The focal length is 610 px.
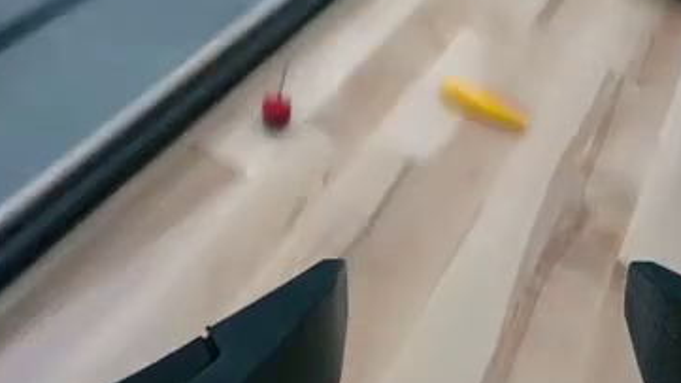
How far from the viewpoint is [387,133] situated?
41.2cm

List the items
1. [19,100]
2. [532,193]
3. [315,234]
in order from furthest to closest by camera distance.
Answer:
[19,100] → [532,193] → [315,234]

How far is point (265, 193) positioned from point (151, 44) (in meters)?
1.436

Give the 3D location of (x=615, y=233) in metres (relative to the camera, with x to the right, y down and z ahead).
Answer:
(0.177, 0.027, 0.371)

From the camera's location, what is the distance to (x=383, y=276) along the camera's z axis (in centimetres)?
34.6

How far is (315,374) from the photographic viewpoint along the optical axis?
0.288 ft

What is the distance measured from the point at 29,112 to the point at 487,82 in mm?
1358

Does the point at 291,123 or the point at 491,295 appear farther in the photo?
the point at 291,123

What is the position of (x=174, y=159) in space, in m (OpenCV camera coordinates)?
(-0.098, -0.020, 0.388)

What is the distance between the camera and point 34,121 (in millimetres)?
1506

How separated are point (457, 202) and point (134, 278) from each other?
0.617 ft

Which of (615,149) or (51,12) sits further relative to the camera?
(51,12)

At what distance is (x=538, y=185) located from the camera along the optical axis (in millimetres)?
391

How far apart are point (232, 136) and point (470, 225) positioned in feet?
0.526

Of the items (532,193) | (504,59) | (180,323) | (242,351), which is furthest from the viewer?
(504,59)

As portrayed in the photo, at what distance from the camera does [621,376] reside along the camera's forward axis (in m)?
0.313

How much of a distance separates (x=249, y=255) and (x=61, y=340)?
97mm

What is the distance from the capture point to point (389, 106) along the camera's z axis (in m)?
0.426

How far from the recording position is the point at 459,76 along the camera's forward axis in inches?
17.67

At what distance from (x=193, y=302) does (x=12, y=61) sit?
1.528m

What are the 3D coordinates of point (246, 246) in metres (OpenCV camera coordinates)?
(-0.051, 0.030, 0.354)

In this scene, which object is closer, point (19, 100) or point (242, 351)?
point (242, 351)

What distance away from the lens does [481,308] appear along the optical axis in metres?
0.336
